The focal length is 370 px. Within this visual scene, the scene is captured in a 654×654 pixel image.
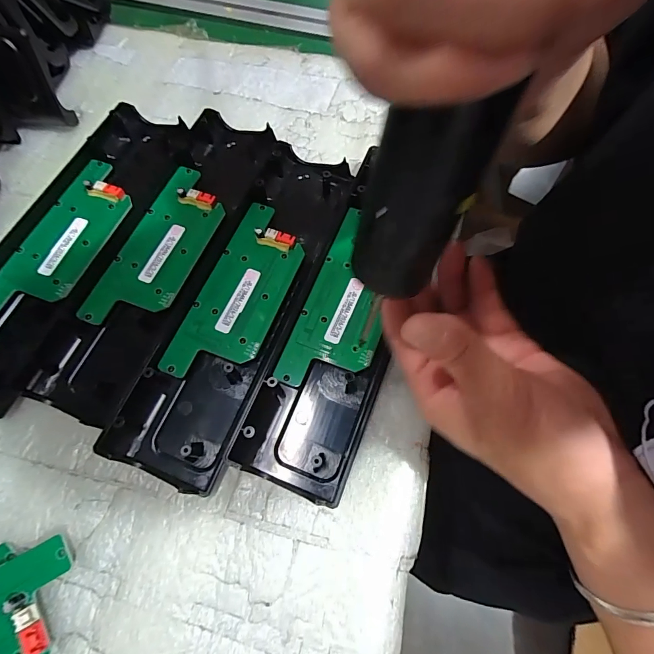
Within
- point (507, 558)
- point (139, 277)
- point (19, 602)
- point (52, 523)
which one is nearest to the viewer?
point (19, 602)

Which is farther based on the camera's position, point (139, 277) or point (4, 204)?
point (4, 204)

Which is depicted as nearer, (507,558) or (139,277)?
(139,277)

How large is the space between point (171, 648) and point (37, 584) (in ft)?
0.246

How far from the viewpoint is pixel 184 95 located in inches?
13.06

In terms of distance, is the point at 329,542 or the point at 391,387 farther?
the point at 391,387

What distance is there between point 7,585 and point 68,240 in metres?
0.209

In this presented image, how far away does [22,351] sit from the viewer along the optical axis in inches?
9.34

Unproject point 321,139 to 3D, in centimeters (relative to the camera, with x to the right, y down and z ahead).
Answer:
(-0.5, -16.0, 31.6)

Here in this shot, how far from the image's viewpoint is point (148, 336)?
23.9 cm

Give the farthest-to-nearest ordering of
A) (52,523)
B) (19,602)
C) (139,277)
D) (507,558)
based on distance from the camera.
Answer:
(507,558) > (139,277) > (52,523) > (19,602)

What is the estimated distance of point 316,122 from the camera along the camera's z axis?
323 mm

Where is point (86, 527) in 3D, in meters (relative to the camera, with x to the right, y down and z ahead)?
(-0.136, 0.113, 0.208)

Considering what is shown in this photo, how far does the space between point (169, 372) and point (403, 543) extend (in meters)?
0.171

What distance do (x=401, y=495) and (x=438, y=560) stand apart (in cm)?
12.9

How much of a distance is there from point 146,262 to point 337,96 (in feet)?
0.738

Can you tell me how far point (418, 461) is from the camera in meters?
0.221

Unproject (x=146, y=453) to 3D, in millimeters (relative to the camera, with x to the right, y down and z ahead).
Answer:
(-105, 74, 216)

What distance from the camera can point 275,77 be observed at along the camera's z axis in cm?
34.1

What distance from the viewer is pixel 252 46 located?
35.9 centimetres

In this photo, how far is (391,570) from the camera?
20.1cm

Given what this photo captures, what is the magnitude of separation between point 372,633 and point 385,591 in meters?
0.020

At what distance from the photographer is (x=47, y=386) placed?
22.9cm
